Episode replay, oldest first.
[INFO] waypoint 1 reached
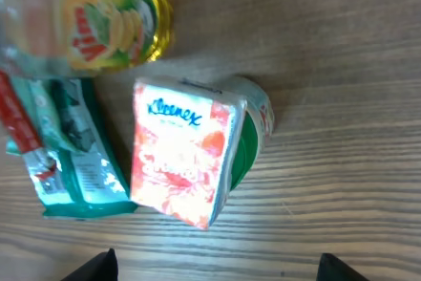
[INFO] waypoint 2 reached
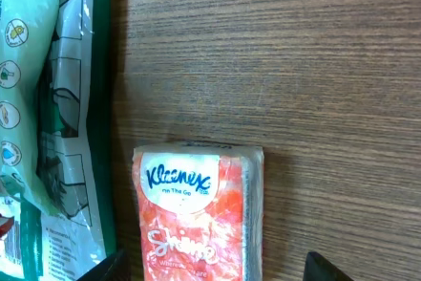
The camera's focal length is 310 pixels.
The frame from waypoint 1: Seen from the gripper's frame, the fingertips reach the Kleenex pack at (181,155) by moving 1.8 cm to the left, 0.5 cm up and 7.1 cm forward.
